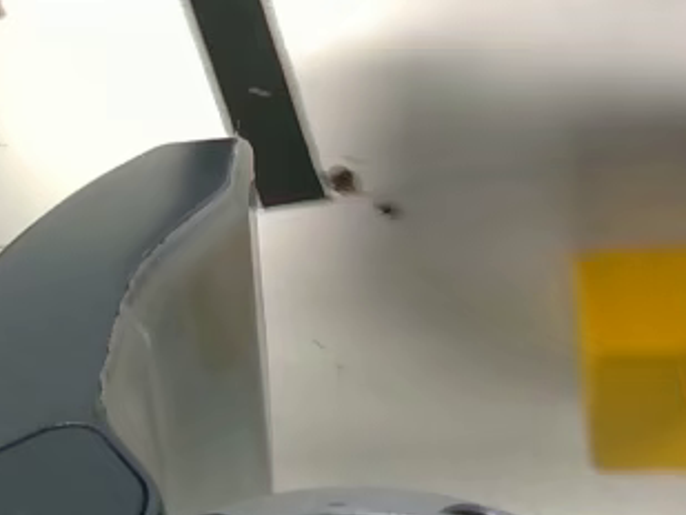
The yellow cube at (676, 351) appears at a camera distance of 8.0 in.
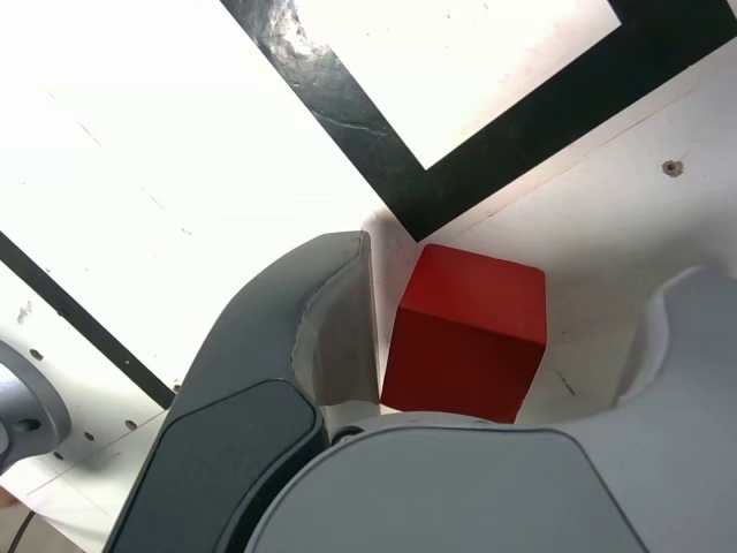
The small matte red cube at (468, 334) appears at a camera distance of 4.6 in.
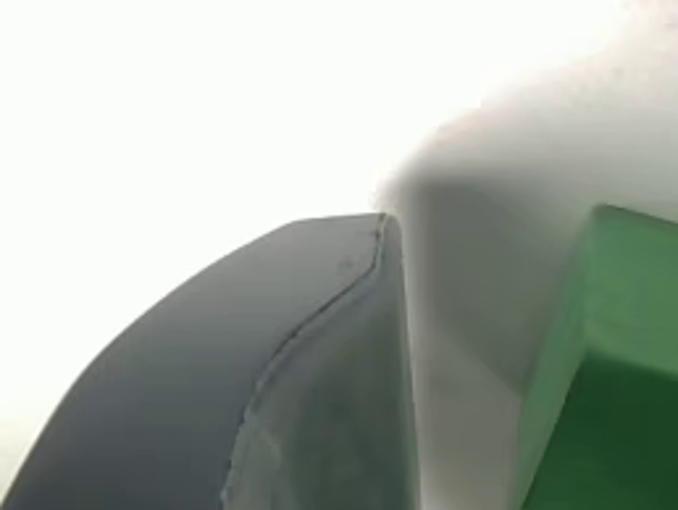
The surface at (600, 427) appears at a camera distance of 4.8 in.
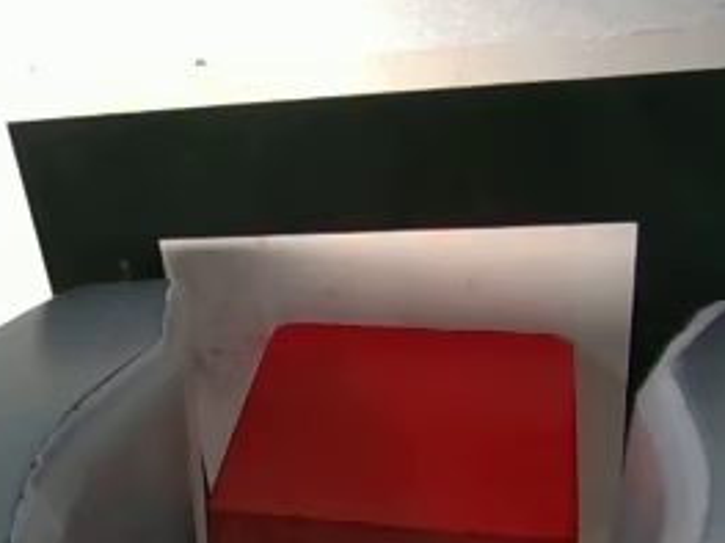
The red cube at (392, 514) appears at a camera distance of 4.7 in.
